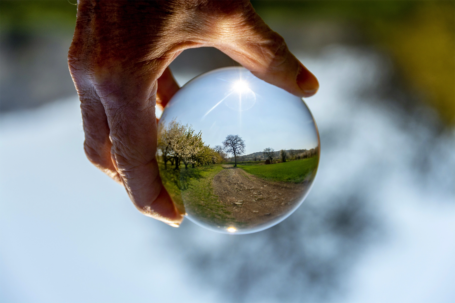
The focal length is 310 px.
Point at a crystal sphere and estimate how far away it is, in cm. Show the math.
Position in the image: (237, 151)
Opposite edges: (181, 89), (291, 213)
Size in pixels = sqrt((291 - 181)^2 + (213 - 89)^2) = 166 px
True size: about 8.0 cm
Distance from the camera = focal length * true size / size in pixels = 310 * 8.0 / 166 = 14.9 cm
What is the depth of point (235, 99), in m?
0.14
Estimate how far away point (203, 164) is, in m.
0.14
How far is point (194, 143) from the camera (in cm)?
14.6
